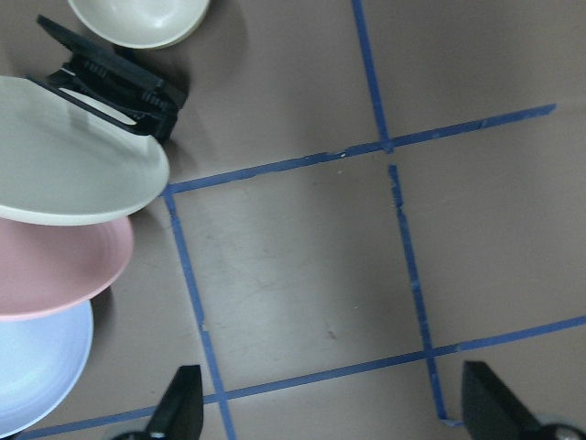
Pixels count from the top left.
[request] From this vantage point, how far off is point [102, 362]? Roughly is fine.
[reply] 49 cm
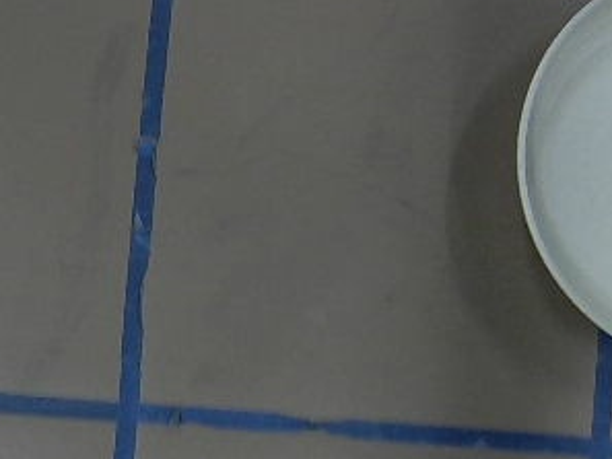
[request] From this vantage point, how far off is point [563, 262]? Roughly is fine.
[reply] 48 cm
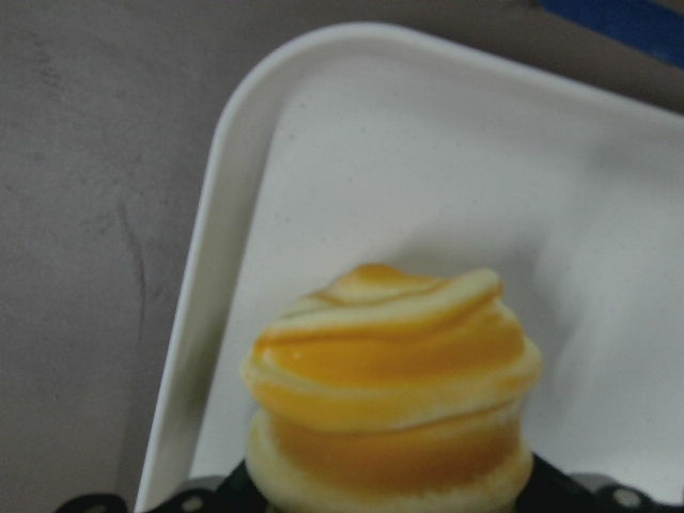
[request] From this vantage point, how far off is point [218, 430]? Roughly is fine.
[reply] 14 cm
